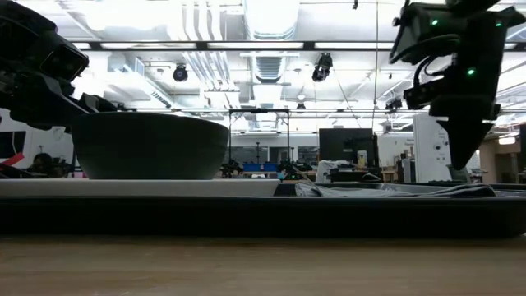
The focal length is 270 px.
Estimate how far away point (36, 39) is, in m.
0.366
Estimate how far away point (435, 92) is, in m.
0.387
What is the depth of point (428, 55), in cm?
36.7
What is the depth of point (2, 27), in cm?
34.5
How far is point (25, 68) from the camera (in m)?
0.327
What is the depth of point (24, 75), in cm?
30.7
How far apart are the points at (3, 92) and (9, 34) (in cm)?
11.3
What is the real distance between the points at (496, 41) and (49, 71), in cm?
57.5
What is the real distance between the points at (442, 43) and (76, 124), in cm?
46.4
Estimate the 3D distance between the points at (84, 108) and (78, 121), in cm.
5.3
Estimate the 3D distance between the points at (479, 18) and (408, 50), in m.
0.096
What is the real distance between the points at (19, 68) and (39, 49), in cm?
3.3
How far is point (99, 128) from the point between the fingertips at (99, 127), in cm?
1.4
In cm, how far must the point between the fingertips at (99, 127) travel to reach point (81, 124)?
1.9
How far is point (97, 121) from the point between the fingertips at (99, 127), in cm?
2.1
